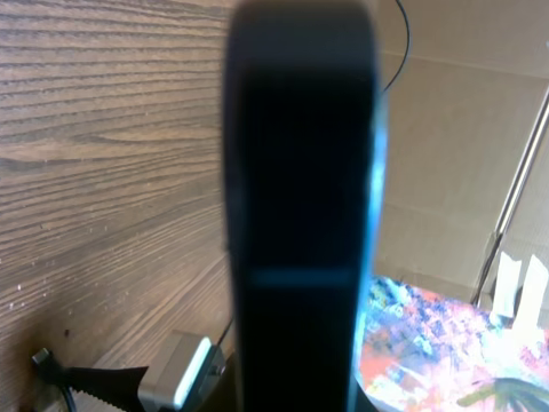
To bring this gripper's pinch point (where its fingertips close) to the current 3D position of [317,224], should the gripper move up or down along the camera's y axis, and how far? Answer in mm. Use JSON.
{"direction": "up", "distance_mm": 31}

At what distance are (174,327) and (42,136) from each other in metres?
0.25

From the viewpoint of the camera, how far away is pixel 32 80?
0.643 feet

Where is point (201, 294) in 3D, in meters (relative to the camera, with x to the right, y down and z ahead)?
(-0.084, 0.103, 0.438)

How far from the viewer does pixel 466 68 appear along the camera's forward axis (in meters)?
0.87

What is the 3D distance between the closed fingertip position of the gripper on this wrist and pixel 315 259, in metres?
0.05

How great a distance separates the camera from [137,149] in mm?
279

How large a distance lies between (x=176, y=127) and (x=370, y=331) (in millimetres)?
1026

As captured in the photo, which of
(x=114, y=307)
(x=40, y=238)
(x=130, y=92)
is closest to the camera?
(x=40, y=238)

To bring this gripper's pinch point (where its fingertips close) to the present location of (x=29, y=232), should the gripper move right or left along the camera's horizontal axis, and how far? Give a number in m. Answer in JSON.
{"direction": "left", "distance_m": 0.143}

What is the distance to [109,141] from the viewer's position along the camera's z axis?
25.2cm

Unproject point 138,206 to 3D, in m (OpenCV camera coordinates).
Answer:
(-0.106, 0.001, 0.297)

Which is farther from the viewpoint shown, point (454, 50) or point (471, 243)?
point (471, 243)

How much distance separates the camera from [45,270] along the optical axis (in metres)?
0.23

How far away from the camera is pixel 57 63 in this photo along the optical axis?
20.5 cm

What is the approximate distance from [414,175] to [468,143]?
5.97 inches

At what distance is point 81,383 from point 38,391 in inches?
0.99

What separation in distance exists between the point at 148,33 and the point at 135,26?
0.040 ft

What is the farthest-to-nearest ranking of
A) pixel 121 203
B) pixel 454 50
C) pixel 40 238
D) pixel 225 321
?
pixel 454 50 > pixel 225 321 > pixel 121 203 > pixel 40 238

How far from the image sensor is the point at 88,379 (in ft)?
0.86

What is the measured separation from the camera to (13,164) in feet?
0.65

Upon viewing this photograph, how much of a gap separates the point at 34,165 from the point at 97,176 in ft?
0.15

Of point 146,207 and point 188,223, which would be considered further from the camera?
point 188,223

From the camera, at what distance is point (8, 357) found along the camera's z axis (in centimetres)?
22.6

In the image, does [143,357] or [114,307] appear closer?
[114,307]

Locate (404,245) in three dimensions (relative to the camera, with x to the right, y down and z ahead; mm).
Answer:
(367, 111, 1029)

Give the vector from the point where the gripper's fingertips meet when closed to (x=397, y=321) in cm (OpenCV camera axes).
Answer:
(36.9, 31.5, 100.9)
